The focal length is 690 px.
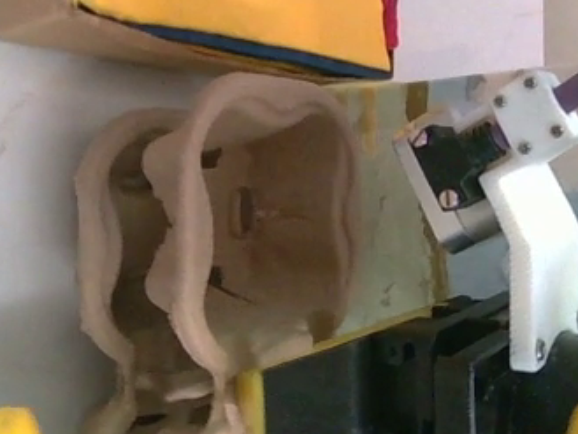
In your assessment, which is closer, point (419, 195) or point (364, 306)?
point (419, 195)

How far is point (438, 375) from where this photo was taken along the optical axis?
170 millimetres

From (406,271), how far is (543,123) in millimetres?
141

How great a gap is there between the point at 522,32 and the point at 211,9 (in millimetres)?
439

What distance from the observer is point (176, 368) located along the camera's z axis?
0.279m

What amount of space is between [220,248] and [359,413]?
111 mm

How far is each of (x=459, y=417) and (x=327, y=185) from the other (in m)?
0.131

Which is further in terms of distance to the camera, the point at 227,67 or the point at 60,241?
the point at 227,67

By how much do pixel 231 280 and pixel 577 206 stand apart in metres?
0.137

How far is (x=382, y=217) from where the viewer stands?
1.031 feet

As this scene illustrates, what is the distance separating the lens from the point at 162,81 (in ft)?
1.113

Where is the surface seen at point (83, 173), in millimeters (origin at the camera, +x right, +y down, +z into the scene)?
(-78, -17, 261)

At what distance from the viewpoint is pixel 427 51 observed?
20.49 inches

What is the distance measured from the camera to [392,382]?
0.188 metres

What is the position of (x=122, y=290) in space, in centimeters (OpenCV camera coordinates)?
(-6.9, 3.0, 28.9)

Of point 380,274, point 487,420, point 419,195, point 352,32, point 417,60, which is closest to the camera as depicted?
point 487,420

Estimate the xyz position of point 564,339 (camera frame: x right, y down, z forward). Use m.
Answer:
(0.075, 0.034, 0.189)

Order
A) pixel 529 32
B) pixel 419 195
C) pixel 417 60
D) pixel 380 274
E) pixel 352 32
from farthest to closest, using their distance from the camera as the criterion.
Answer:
pixel 529 32 → pixel 417 60 → pixel 352 32 → pixel 380 274 → pixel 419 195

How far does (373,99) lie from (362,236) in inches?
2.49

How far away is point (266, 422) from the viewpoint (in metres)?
0.211

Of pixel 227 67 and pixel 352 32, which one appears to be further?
pixel 352 32

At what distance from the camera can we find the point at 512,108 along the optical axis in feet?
0.577

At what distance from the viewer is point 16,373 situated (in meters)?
0.290
